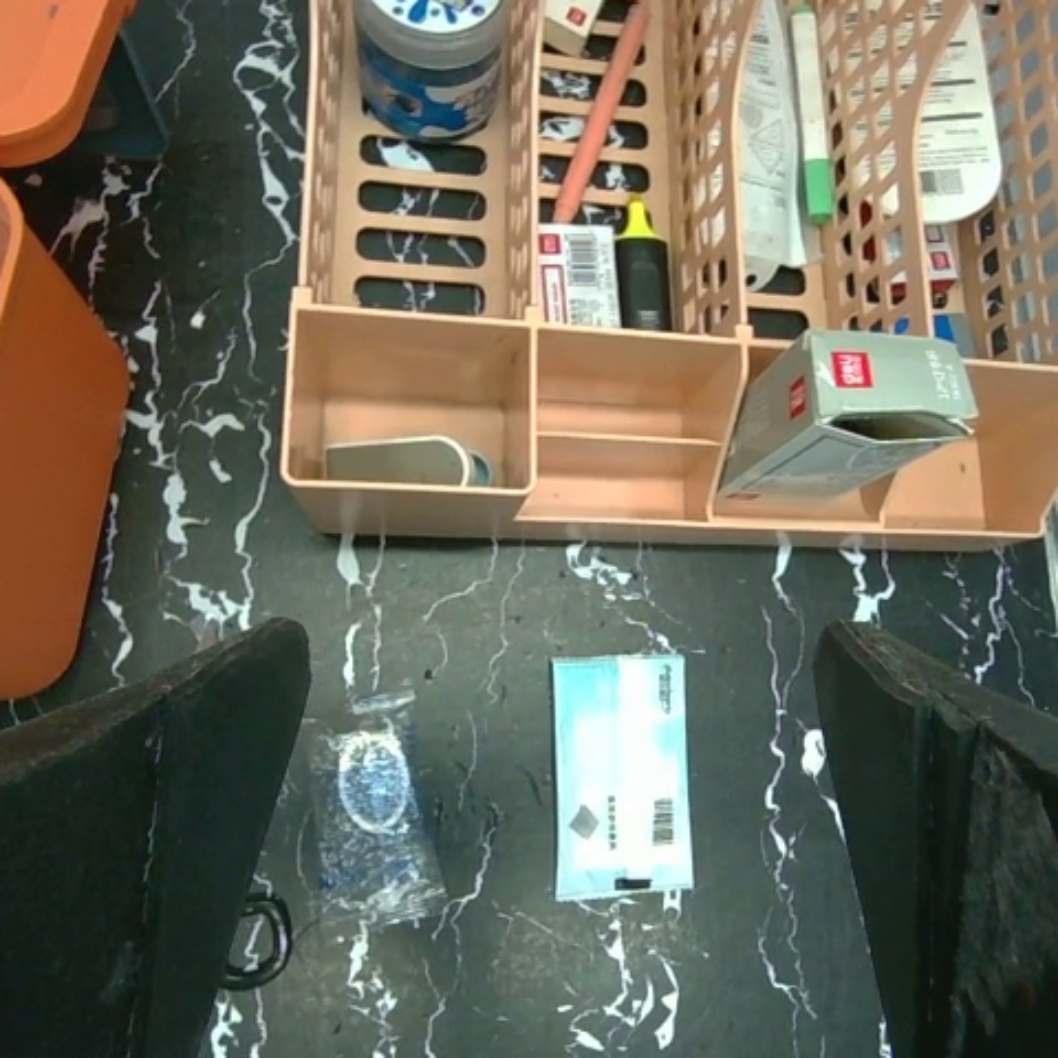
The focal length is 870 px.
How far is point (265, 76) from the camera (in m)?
0.398
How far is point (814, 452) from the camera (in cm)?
29.9
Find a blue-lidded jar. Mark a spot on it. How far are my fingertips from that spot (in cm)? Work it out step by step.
Where the fingertips would meet: at (560, 634), depth ≈ 14.9 cm
Blue-lidded jar: at (433, 54), depth ≈ 34.8 cm
Forward = object depth - fingertip depth = 34.8 - 14.9 = 19.9 cm
Right of the fingertips ≈ -6.3 cm
Down from the fingertips ≈ -21.2 cm
Straight-line distance = √(forward² + right² + down²) = √(19.9² + (-6.3)² + (-21.2)²) = 29.8 cm
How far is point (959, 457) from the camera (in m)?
0.440
